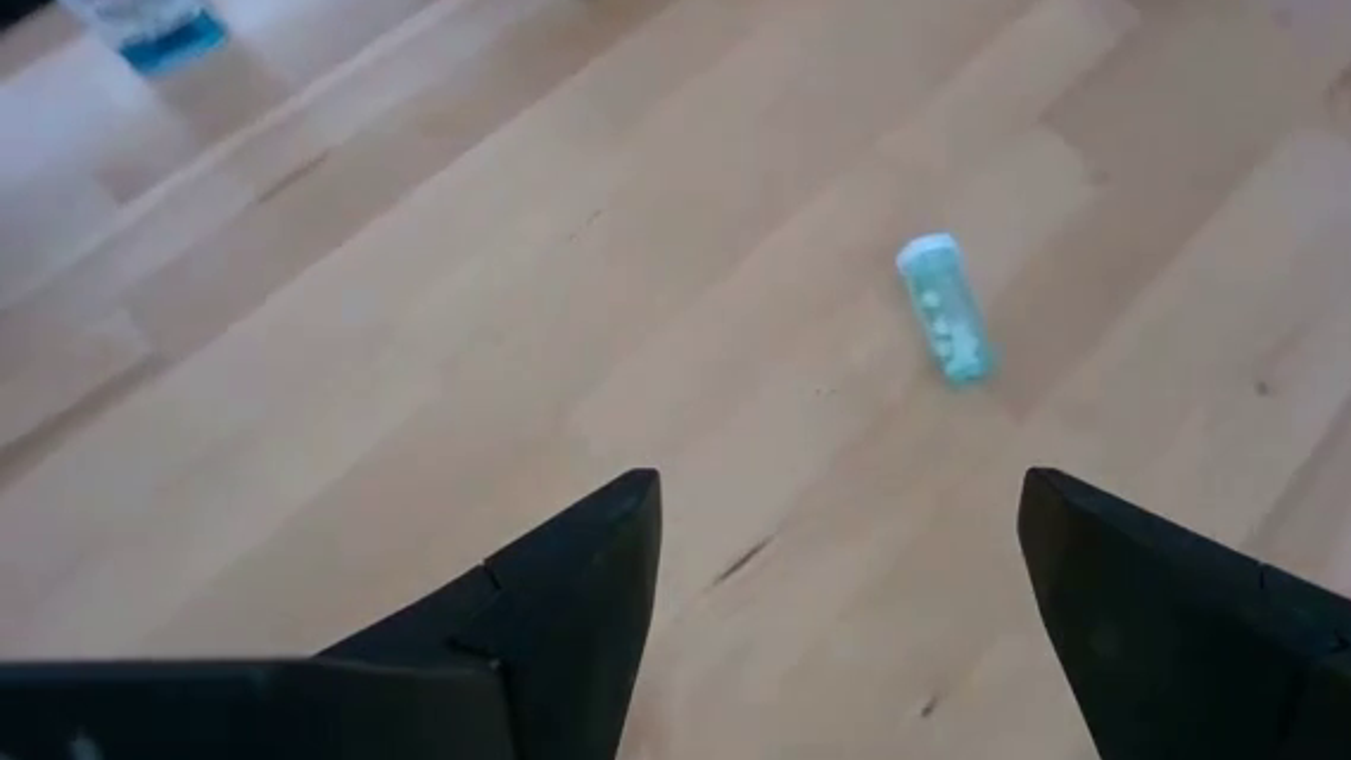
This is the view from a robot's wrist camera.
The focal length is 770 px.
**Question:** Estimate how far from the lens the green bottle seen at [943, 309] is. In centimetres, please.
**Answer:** 34.1 centimetres.

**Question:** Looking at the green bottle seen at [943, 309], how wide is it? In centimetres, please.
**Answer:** 2.9 centimetres.

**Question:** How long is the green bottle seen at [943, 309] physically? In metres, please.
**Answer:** 0.070 metres.

